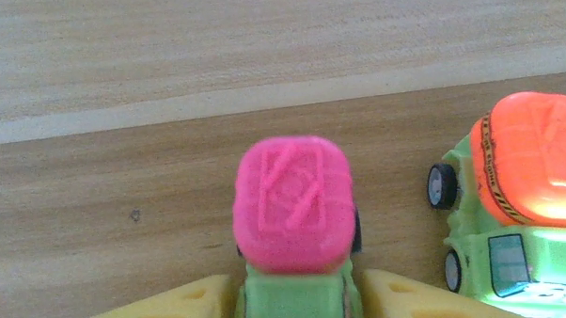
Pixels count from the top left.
Input: Work out how far left or right the pink-topped green truck at column 294, row 207 is from the claw. I need it in cm. Format: JSON Count left as positive.
Output: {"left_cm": 0.1}
Input: As the gripper's camera sees it, which way, up or down, to aim at the pink-topped green truck at column 294, row 207? Format: JSON
Output: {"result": "up"}
